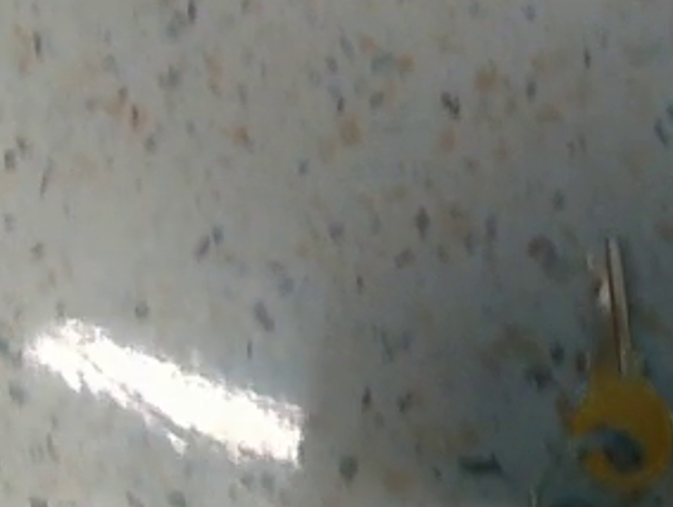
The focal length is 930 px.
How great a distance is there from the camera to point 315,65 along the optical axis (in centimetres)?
11.6

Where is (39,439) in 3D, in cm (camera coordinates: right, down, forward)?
(-4.1, 2.6, 13.5)

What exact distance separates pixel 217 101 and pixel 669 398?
0.067 metres

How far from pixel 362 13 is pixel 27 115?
0.151 feet

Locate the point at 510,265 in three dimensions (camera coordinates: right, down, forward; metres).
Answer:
(0.021, 0.001, 0.113)

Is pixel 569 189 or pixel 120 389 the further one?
pixel 120 389

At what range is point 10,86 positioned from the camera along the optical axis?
0.128 meters

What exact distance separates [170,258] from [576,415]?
56 millimetres

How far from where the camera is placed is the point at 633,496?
11.1cm

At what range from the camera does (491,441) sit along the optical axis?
0.116 metres

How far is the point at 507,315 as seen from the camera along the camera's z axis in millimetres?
114

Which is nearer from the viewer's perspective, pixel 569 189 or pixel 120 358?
pixel 569 189

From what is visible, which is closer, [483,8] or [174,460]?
[483,8]

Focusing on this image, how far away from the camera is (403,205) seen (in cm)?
11.6

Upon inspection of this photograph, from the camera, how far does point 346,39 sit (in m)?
0.115

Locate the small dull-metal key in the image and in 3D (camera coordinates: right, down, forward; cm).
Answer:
(614, 398), at (3.4, 1.8, 10.9)

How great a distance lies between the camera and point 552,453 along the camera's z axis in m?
0.114

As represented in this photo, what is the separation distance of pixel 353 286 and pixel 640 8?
48mm
